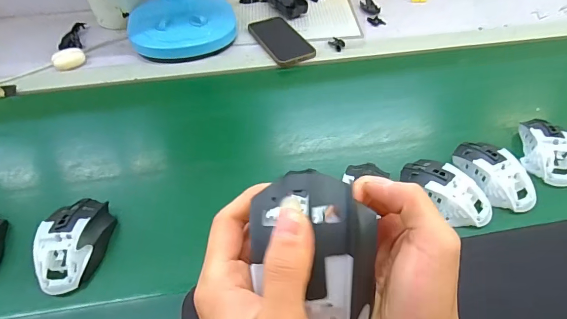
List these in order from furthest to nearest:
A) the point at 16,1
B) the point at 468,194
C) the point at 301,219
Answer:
1. the point at 16,1
2. the point at 468,194
3. the point at 301,219

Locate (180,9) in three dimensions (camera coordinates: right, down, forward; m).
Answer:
(-0.188, -0.276, 0.714)

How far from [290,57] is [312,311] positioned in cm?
57.0

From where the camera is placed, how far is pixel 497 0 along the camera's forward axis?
81.5cm

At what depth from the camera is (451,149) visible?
0.506 m

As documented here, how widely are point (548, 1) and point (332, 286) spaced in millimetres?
928

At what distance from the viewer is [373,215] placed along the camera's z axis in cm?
20.4

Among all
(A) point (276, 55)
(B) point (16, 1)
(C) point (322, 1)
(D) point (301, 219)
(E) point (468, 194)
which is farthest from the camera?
(B) point (16, 1)

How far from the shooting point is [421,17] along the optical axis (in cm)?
77.0

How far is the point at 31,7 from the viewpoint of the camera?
122.0 centimetres

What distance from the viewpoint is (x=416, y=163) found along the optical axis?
0.481 meters

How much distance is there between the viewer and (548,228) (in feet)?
1.322

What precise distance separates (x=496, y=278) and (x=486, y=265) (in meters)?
0.015

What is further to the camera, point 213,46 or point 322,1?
point 322,1

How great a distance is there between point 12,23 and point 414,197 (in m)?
0.932

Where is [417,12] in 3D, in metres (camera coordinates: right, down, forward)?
(0.284, -0.311, 0.786)

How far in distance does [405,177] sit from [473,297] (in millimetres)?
159

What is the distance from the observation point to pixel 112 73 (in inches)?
27.81

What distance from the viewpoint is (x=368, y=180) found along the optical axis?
0.725ft

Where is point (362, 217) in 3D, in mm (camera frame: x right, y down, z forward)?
(43, 31, 198)

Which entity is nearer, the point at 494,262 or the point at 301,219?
the point at 301,219

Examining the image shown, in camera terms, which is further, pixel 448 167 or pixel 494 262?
pixel 448 167

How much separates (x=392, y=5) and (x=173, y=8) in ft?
1.497
